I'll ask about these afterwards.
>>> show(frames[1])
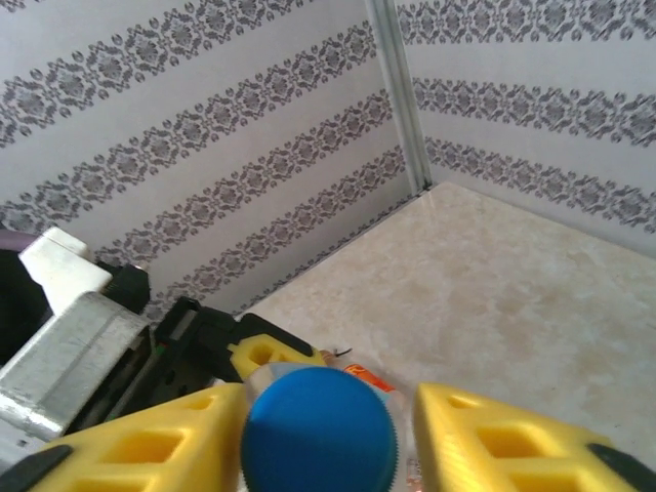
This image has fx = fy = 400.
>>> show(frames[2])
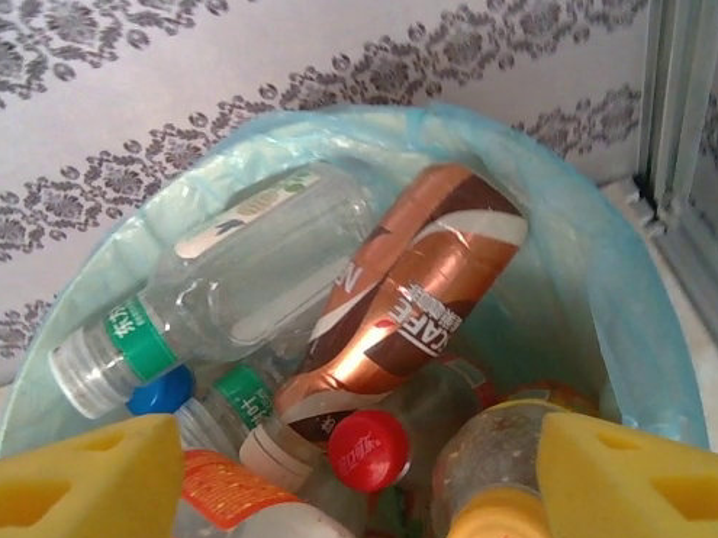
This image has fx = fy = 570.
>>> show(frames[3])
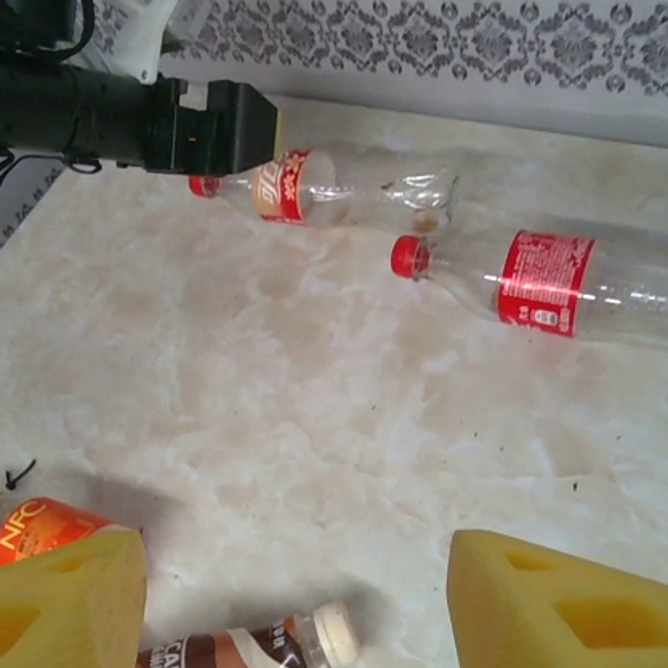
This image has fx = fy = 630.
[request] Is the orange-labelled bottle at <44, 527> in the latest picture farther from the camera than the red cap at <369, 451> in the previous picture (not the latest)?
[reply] yep
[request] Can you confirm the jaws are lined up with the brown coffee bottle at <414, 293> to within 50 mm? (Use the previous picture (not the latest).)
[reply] nope
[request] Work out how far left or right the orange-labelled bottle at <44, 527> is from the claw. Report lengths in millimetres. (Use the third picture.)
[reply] left: 161 mm
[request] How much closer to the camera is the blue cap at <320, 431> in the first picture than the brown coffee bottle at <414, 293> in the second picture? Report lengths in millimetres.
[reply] 163 mm
